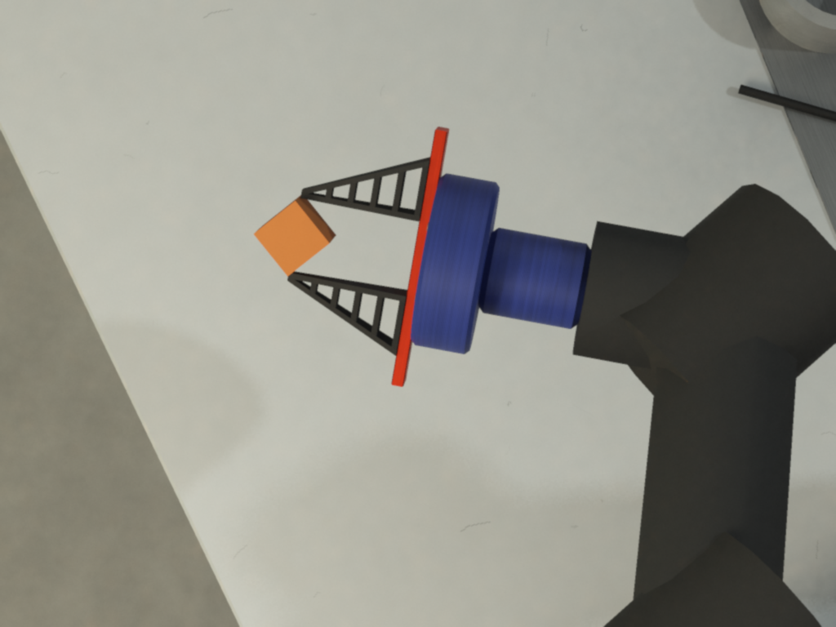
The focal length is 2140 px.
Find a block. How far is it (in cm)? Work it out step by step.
Location: (295, 235)
Edge pixels: (270, 255), (319, 215)
Span in pixels = sqrt((319 - 270)^2 + (255 - 215)^2) = 63 px
Physical span ≈ 3.1 cm
Depth = focal length * physical span / span in pixels = 2140 * 3.1 / 63 = 105.3 cm
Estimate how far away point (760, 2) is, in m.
1.366
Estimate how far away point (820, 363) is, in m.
1.331
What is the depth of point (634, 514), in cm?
131.1
